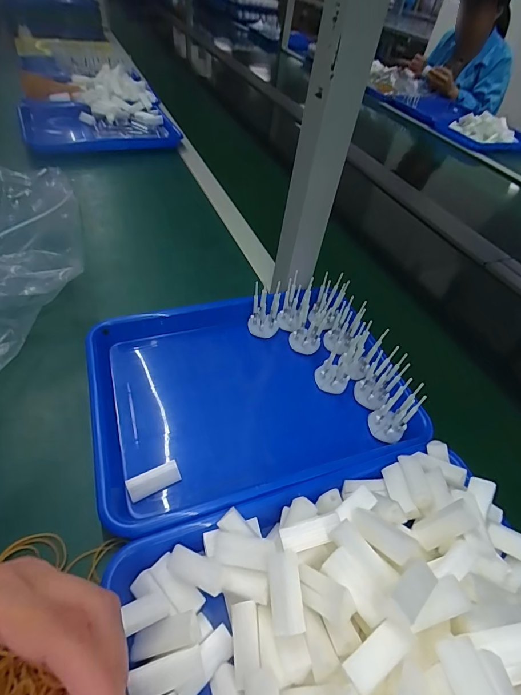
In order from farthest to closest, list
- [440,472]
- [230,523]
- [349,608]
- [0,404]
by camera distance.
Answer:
[0,404] → [440,472] → [230,523] → [349,608]

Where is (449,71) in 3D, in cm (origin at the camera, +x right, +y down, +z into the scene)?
(88.8, -129.6, 174.2)

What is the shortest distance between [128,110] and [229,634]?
1.153 metres

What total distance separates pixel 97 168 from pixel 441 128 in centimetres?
126.9

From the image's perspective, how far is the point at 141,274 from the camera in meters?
0.566

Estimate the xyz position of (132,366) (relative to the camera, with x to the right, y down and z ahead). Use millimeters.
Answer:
(-147, 22, 426)

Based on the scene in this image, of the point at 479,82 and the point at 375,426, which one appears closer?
the point at 375,426

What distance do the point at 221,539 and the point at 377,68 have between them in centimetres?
206.0

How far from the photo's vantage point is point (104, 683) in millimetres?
146

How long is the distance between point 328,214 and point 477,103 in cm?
191.6

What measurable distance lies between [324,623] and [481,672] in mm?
86

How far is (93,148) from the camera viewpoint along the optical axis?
2.687ft

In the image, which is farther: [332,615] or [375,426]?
[375,426]

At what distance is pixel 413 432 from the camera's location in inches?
15.24

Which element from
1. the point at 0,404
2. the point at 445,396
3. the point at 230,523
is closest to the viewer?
the point at 230,523

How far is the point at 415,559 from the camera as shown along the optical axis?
24.6cm

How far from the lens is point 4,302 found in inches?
18.04

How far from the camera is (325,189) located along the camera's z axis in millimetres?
419

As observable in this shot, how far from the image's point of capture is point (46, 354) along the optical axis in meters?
0.429

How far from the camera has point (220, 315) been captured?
1.560 feet

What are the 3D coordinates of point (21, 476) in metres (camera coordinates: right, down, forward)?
(-0.215, 0.116, 0.334)

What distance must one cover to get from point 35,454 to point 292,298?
0.330m

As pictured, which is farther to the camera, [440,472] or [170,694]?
[440,472]
